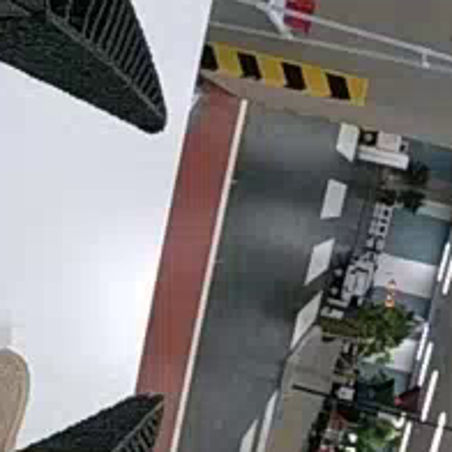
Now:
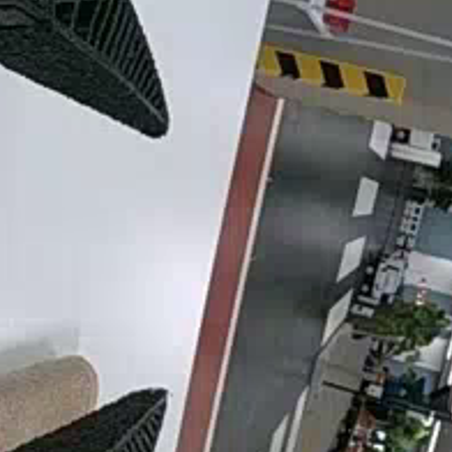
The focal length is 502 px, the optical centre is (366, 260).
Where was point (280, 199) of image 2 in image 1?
[244, 201]
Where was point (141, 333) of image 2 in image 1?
[82, 331]
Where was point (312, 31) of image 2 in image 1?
[273, 32]
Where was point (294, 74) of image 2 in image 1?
[255, 75]
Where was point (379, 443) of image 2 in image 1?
[350, 446]
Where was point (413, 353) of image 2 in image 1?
[383, 355]
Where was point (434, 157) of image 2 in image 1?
[402, 160]
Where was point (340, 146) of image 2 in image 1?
[305, 148]
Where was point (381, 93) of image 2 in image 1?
[344, 95]
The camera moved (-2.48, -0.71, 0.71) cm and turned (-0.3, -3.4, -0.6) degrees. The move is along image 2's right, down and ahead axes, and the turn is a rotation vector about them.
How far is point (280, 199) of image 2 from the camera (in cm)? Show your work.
Same point in image 1: (244, 201)
Lens distortion: small
With the camera's turn undone = (244, 201) rotated by (0.3, 3.4, 0.6) degrees = (276, 198)
Shift in x = 276 - 280 = -4 px, too small to triangulate
Estimated depth ~ 351.0 cm
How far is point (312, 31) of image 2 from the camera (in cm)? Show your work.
Same point in image 1: (273, 32)
Lens distortion: small
With the camera's turn undone = (273, 32) rotated by (0.3, 3.4, 0.6) degrees = (306, 30)
Shift in x = 306 - 312 = -6 px, too small to triangulate
Estimated depth ~ 196.7 cm
